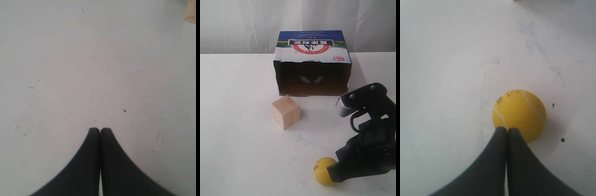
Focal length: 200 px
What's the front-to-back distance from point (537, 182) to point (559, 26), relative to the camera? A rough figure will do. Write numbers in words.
Two hundred one millimetres.

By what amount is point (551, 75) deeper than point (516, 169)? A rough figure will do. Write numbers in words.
One hundred eighty millimetres.

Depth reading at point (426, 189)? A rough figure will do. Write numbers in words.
Two hundred fifty-seven millimetres.

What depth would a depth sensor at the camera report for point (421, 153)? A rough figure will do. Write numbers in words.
Two hundred sixty-seven millimetres.

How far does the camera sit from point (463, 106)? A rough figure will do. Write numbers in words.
Two hundred seventy millimetres.

